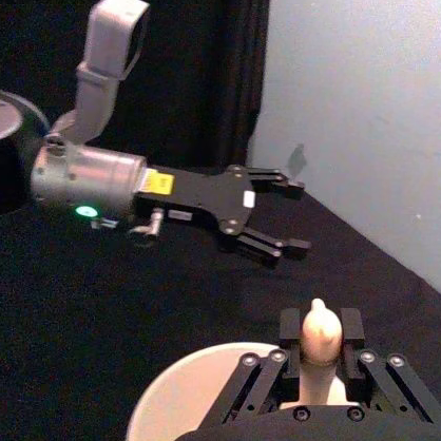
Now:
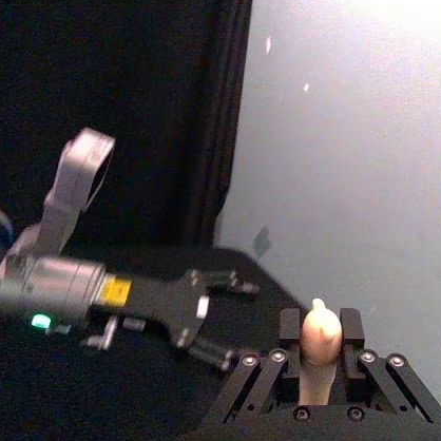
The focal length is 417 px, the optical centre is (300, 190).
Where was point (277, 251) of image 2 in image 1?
[314, 166]
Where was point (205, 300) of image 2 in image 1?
[250, 193]
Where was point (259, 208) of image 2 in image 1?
[293, 124]
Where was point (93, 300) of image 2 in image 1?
[136, 191]
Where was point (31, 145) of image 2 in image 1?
[56, 62]
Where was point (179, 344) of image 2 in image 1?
[228, 233]
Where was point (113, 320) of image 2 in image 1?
[158, 211]
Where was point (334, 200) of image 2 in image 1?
[377, 107]
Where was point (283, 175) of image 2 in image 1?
[319, 86]
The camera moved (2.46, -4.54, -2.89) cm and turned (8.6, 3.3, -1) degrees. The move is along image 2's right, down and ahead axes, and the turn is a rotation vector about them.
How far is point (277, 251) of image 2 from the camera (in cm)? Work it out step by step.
Same point in image 1: (314, 166)
Lens distortion: small
Corrected for the turn = (314, 166) rotated by (-8.6, -3.3, 1) degrees = (290, 229)
Parallax in y = 229 - 251 = -22 px
Pixels from centre = 229 - 190 = 39 px
Depth = (focal length * move down - pixels from centre * move ahead) / parallax = (417 * (-4.54) - 39 * (-2.89)) / (-22) = (-1893.18 - (-112.71)) / (-22) = -1780.47 / (-22) = 80.9 cm
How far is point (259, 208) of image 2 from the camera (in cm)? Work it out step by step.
Same point in image 1: (293, 124)
Lens distortion: small
Corrected for the turn = (293, 124) rotated by (-8.6, -3.3, 1) degrees = (270, 187)
Parallax in y = 187 - 208 = -21 px
Pixels from centre = 187 - 190 = -3 px
Depth = (focal length * move down - pixels from centre * move ahead) / parallax = (417 * (-4.54) - (-3) * (-2.89)) / (-21) = (-1893.18 - 8.67) / (-21) = -1901.85 / (-21) = 90.6 cm
